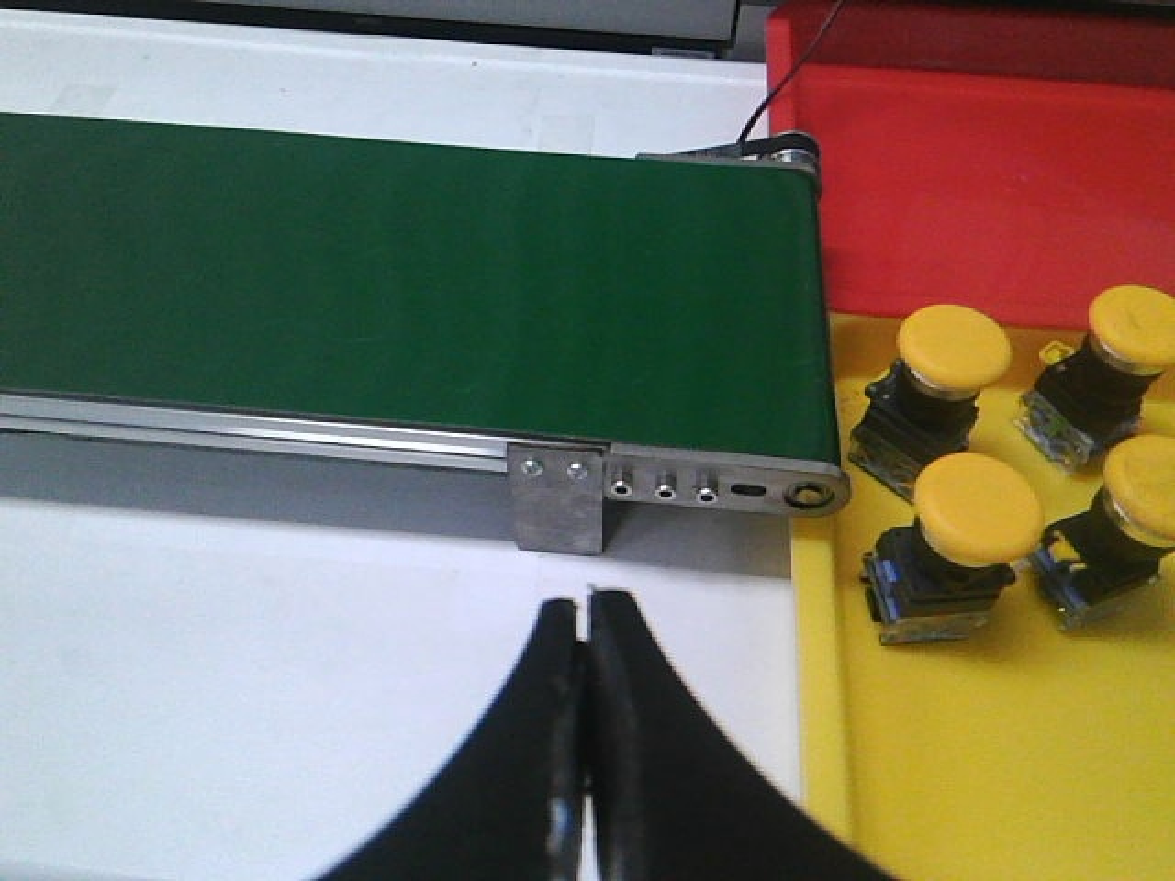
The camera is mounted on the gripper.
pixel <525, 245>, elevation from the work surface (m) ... 0.073
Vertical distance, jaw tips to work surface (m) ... 0.202
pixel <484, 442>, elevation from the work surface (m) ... 0.069
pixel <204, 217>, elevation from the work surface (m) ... 0.074
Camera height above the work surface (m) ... 0.314
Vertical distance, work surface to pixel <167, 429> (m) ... 0.064
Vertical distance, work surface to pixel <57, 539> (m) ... 0.000
